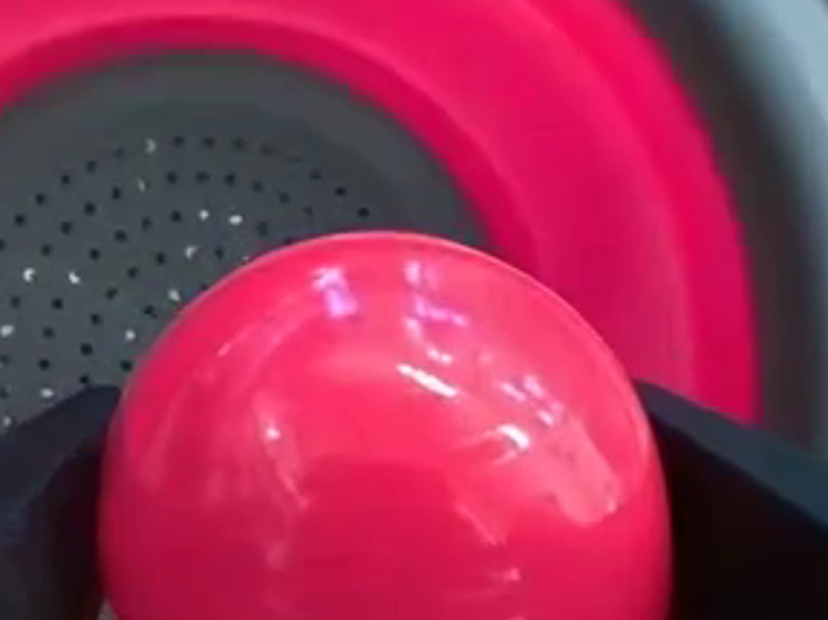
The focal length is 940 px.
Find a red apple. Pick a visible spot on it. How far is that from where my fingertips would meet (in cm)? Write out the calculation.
Where the fingertips would meet: pixel (389, 436), depth ≈ 10.9 cm
Red apple: pixel (379, 517), depth ≈ 7.6 cm
Ahead = object depth - fingertip depth = 7.6 - 10.9 = -3.3 cm
Right of the fingertips ≈ -0.4 cm
Down from the fingertips ≈ 0.1 cm
Total distance = sqrt(ahead^2 + right^2 + down^2) = sqrt((-3.3)^2 + (-0.4)^2 + 0.1^2) = 3.3 cm
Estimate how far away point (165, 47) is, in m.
0.197
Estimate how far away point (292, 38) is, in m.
0.196
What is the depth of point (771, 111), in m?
0.156
